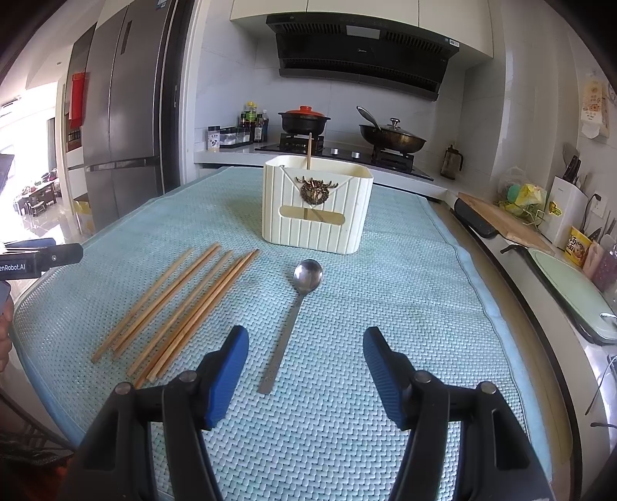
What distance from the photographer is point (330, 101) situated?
1109mm

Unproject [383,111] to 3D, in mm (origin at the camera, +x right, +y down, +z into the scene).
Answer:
(443, -882, 1078)

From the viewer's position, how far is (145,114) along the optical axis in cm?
72.0

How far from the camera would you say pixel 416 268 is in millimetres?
362

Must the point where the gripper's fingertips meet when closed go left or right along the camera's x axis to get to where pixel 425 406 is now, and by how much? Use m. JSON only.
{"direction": "right", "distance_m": 0.037}

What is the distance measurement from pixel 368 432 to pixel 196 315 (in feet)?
0.646

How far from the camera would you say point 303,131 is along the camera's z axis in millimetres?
969

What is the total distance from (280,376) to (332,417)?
58 mm

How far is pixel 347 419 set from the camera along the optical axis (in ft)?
0.524

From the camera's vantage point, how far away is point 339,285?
1.011 feet

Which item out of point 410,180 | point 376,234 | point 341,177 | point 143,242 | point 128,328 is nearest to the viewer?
point 128,328

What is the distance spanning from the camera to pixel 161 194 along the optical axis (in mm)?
921

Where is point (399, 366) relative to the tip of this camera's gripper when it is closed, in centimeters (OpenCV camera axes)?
(3.6, 0.3, -4.7)

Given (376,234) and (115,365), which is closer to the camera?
(115,365)

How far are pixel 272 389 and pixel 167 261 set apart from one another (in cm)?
24.9

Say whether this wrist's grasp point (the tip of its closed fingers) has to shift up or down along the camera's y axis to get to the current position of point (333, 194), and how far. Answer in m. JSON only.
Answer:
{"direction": "up", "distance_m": 0.138}

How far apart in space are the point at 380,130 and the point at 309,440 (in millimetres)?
1016

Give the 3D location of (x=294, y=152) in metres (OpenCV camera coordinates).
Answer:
(-0.043, -0.474, 0.901)

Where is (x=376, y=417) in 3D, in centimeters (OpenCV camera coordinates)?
(6.0, 12.5, 16.1)

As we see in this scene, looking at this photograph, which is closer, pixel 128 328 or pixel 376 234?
pixel 128 328

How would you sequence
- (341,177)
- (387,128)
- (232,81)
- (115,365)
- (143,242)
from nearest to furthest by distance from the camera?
(115,365) → (341,177) → (143,242) → (387,128) → (232,81)

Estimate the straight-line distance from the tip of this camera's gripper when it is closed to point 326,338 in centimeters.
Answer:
11.1

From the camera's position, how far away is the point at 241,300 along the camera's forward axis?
10.15 inches

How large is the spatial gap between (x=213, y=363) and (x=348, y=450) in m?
0.132

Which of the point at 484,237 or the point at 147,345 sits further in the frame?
the point at 484,237

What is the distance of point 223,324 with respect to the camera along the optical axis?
0.755 ft

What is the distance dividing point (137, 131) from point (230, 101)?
496mm
